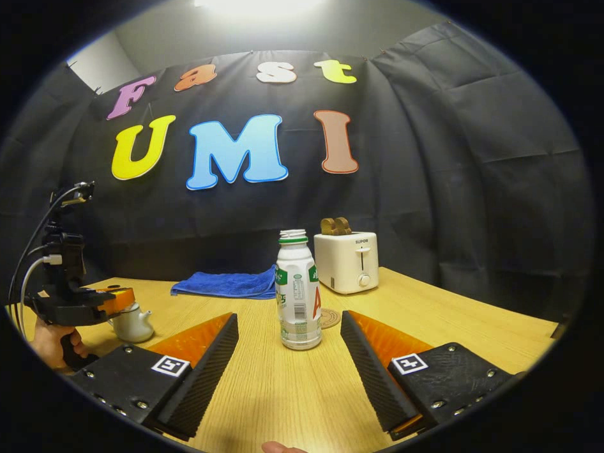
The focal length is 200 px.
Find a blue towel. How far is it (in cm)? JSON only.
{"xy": [234, 285], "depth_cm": 51.8}
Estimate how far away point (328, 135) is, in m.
0.69
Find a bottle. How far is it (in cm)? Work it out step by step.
Pixel: (297, 275)
Edges: (275, 291), (319, 288)
Apparent size = sqrt((319 - 275)^2 + (291 - 288)^2) = 44 px
Physical size ≈ 5.7 cm
Depth = focal length * physical size / apparent size = 200 * 5.7 / 44 = 25.9 cm
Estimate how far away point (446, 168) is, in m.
0.51
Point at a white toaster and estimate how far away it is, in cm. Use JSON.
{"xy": [345, 255], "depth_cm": 44.2}
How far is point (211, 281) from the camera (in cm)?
55.2
